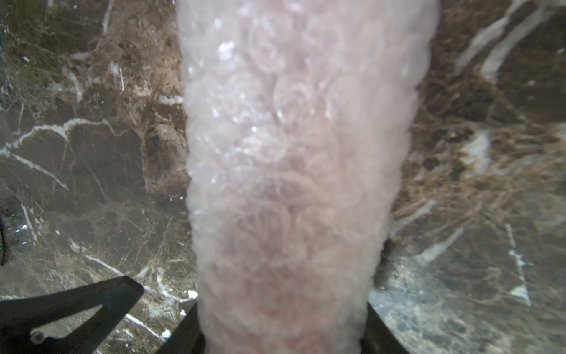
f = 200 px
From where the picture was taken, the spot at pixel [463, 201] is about 0.082 m away.
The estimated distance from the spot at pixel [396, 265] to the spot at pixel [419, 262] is 0.009 m.
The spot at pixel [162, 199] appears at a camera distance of 0.137 m.
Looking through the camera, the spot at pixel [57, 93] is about 0.150 m away.
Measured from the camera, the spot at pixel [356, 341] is 0.062 m away.
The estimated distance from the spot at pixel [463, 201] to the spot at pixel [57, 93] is 0.263 m.
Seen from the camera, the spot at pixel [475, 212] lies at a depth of 0.081 m.
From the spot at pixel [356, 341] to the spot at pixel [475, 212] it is 0.069 m.
